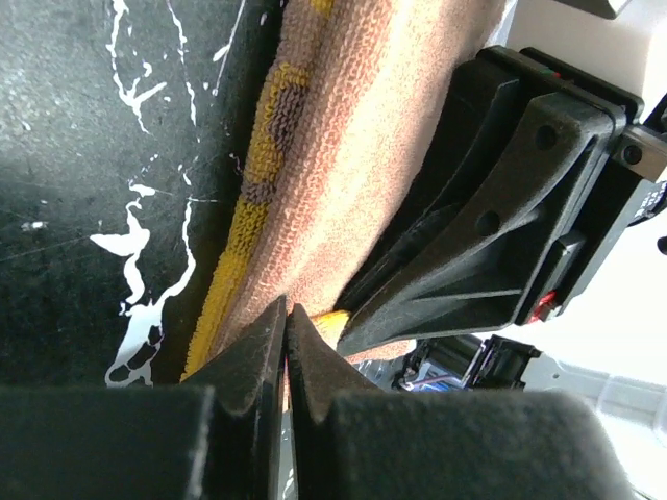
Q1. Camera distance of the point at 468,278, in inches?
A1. ~7 inches.

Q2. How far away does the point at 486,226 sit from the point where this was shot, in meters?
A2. ~0.16 meters.

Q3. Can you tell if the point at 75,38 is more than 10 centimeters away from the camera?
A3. No.

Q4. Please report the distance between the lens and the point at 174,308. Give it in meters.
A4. ~0.11 meters.

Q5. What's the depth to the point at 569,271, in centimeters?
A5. ~19 centimeters.

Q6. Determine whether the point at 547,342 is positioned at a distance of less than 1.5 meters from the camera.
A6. Yes.

